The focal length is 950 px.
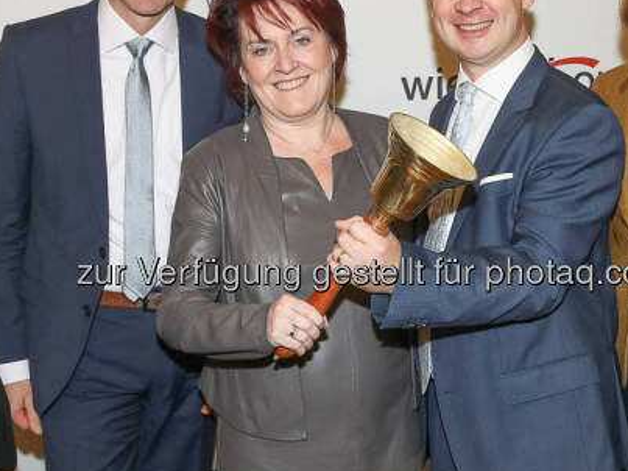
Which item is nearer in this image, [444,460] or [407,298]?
[407,298]

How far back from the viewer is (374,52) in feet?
12.0

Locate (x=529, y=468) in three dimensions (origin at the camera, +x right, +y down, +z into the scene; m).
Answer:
(0.49, 0.53, 2.20)

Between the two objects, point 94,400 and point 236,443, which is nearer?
point 236,443

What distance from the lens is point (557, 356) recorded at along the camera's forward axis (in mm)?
2182

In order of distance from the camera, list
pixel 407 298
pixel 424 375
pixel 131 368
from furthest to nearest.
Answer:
pixel 131 368 > pixel 424 375 > pixel 407 298

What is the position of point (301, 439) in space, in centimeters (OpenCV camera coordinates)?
(-2, 46, 222)

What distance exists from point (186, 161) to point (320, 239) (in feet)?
1.25

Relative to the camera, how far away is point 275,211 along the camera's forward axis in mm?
2187

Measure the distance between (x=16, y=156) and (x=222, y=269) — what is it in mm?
908

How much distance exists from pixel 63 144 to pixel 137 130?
0.21 m

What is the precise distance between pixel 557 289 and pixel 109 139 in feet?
4.64

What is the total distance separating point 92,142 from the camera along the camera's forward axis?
110 inches

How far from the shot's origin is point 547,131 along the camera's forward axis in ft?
6.83

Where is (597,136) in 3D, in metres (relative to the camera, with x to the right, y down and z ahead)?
(0.64, -0.22, 2.08)

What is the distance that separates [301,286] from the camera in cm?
218

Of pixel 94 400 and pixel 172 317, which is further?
pixel 94 400

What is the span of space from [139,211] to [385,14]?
137 centimetres

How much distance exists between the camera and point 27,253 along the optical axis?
2853 mm

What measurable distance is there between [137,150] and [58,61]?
1.13 ft

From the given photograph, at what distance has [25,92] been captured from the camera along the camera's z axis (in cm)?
277

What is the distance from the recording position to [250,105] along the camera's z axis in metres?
2.36

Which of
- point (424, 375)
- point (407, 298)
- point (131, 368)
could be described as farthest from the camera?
point (131, 368)
